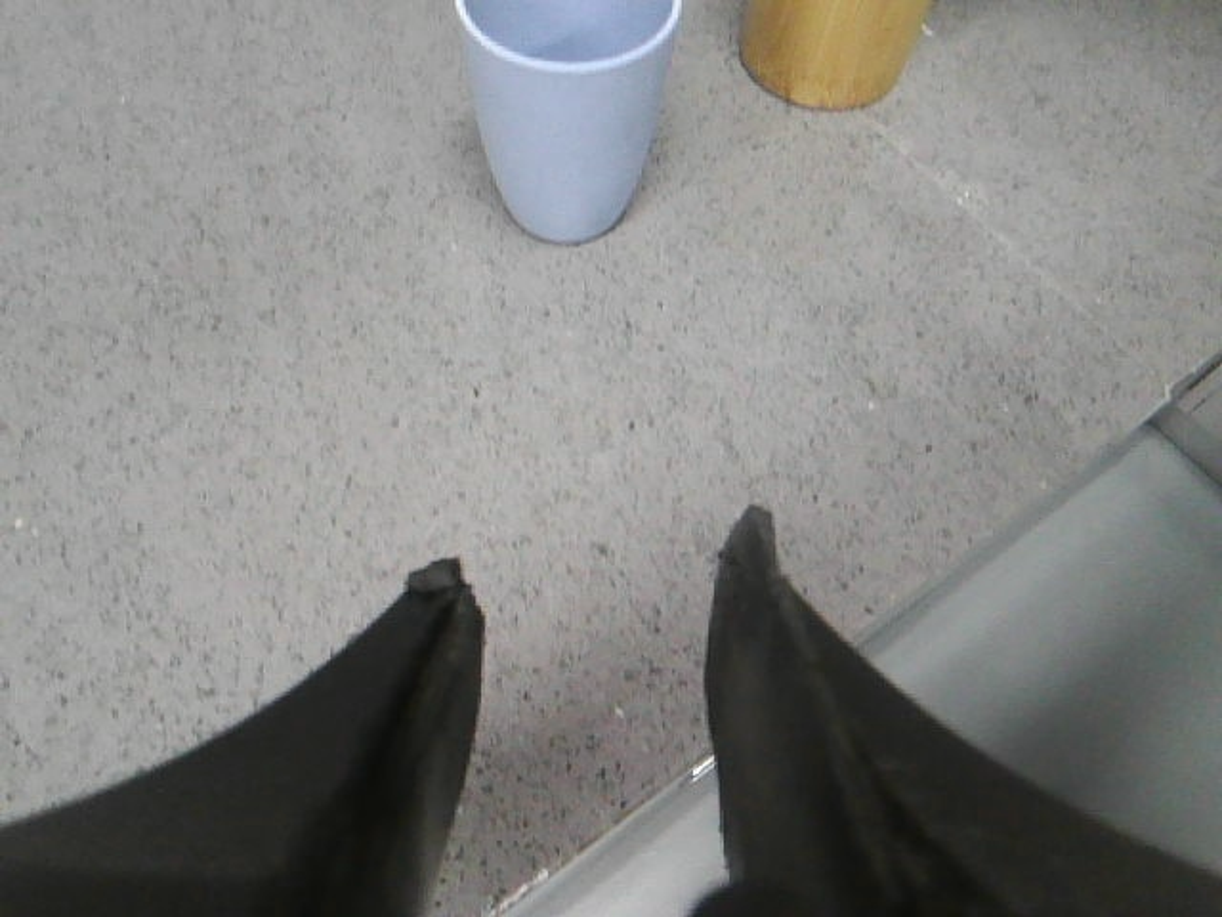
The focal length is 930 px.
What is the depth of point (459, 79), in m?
0.451
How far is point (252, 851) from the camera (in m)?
0.061
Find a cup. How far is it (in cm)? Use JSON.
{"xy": [566, 75], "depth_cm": 30.6}
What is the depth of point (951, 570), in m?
0.340
